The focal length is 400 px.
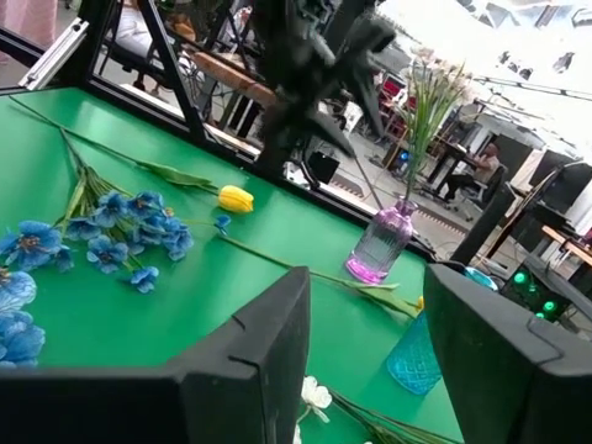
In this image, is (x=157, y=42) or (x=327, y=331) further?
(x=157, y=42)

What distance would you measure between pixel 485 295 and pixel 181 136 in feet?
2.389

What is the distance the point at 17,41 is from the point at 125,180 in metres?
0.446

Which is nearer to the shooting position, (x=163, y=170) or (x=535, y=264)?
(x=163, y=170)

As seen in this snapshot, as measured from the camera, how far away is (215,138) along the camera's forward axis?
75.8 cm

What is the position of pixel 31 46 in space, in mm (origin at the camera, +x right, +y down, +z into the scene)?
(-468, -312, 731)

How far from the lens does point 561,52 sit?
14.953ft

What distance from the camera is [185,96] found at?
71.8cm

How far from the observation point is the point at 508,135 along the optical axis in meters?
4.903

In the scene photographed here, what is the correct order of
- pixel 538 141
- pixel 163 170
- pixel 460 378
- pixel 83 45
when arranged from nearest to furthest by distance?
pixel 460 378, pixel 163 170, pixel 83 45, pixel 538 141

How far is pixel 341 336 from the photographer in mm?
428

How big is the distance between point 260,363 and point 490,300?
48 mm

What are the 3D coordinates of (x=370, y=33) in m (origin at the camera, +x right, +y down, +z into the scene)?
(0.074, -0.185, 0.387)

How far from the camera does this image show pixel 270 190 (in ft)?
2.396

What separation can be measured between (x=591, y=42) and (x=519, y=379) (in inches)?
229.90

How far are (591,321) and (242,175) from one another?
332.9 centimetres

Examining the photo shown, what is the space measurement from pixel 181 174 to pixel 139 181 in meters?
0.057

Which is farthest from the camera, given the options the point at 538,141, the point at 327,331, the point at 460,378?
the point at 538,141

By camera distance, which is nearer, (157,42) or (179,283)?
(179,283)

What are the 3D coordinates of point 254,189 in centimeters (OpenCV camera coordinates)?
(-7.0, -5.6, 69.4)

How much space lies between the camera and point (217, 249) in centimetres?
46.5

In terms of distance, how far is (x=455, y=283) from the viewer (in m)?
0.088

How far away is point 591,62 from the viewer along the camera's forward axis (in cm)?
438.3
